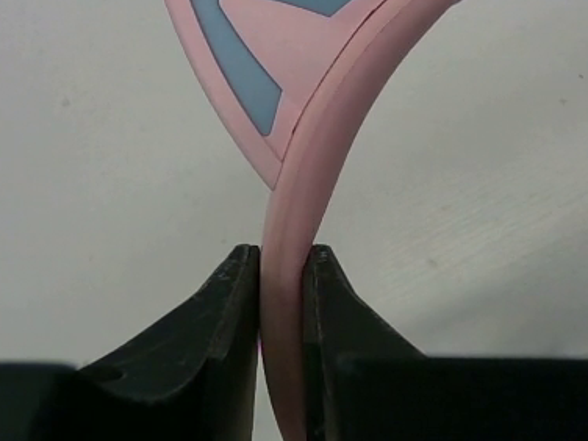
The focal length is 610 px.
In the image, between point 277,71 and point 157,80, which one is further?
point 157,80

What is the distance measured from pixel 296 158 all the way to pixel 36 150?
41.8 centimetres

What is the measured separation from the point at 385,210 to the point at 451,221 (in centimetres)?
4.5

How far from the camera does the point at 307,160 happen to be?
0.124 meters

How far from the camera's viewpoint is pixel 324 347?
8.5 cm

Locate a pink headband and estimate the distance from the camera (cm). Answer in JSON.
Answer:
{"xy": [341, 107], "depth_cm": 12.1}

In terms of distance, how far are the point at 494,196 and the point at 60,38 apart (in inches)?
14.68

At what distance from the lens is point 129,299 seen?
44.2 centimetres

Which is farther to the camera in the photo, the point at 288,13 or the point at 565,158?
the point at 565,158

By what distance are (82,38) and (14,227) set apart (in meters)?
0.165

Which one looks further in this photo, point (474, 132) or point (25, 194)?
point (25, 194)

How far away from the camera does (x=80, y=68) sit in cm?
49.8

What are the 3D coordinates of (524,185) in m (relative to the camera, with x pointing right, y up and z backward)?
(0.156, 0.024, -0.408)

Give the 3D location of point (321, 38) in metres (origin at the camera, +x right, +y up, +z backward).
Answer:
(0.006, 0.039, -0.130)

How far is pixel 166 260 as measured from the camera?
1.456 feet

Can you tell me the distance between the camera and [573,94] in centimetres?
41.6

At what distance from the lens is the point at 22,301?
1.498ft

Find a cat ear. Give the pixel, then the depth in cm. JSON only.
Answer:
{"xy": [263, 27], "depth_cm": 12.9}

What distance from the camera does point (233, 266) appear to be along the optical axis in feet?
0.415
